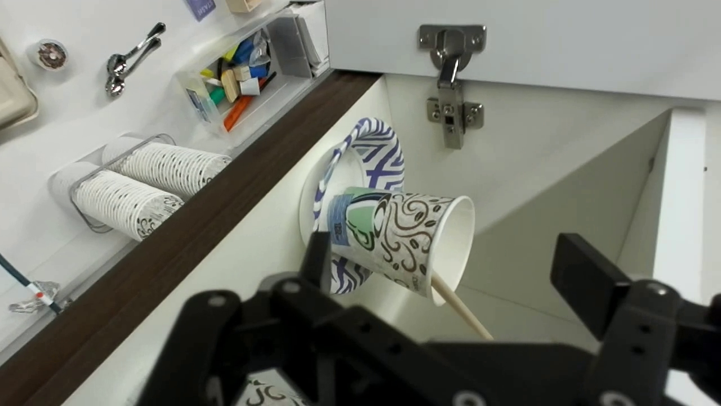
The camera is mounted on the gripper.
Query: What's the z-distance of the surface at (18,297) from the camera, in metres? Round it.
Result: I'd say 0.73 metres.
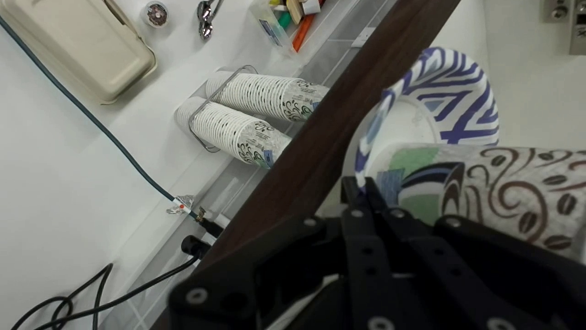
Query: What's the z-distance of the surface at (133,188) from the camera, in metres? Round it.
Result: I'd say 0.79 metres.
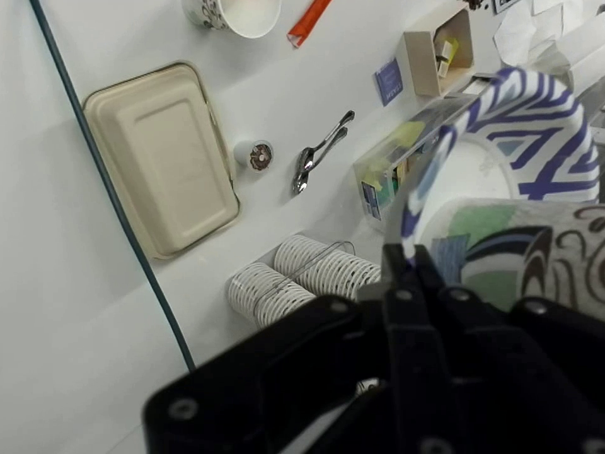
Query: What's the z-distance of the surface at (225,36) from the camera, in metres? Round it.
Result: I'd say 0.65 metres.
